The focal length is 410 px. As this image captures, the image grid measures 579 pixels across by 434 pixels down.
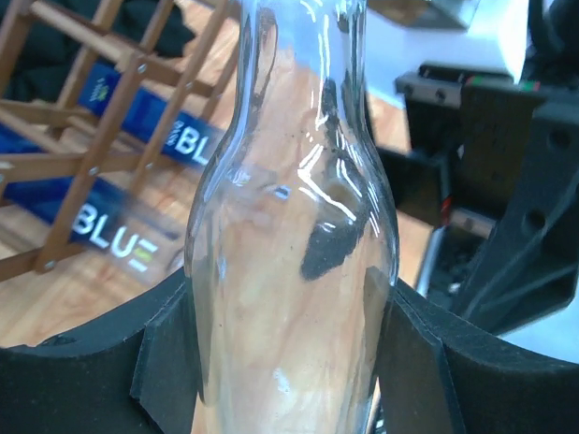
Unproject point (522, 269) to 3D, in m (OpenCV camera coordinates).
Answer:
(0.101, 0.023, 0.174)

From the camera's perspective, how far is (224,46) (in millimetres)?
741

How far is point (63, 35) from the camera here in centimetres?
55.8

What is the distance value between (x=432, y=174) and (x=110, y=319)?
0.183 m

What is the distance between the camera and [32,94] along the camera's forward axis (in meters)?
0.560

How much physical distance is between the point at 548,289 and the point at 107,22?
0.498 m

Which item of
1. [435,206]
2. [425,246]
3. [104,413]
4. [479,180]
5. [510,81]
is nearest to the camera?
[104,413]

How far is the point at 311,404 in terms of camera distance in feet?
0.364

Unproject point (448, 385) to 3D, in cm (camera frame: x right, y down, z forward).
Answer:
(2.6, 2.8, 6.5)

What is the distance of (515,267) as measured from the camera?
16.5 cm

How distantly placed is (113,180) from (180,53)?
0.306 meters

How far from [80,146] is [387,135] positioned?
0.489 metres

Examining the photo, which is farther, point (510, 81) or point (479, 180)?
point (479, 180)

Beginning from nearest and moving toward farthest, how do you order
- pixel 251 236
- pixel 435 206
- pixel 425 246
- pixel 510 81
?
pixel 251 236 → pixel 510 81 → pixel 435 206 → pixel 425 246

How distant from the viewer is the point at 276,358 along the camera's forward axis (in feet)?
0.349

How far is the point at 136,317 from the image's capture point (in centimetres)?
8.9

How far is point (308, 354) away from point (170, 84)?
1.316 ft

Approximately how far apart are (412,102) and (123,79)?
258 millimetres

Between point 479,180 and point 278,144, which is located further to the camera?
point 479,180

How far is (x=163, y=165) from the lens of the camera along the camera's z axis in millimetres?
581

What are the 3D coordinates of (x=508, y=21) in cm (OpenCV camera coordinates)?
(9.0, -8.0, 16.4)

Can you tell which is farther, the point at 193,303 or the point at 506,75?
the point at 506,75

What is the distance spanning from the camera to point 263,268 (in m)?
0.102
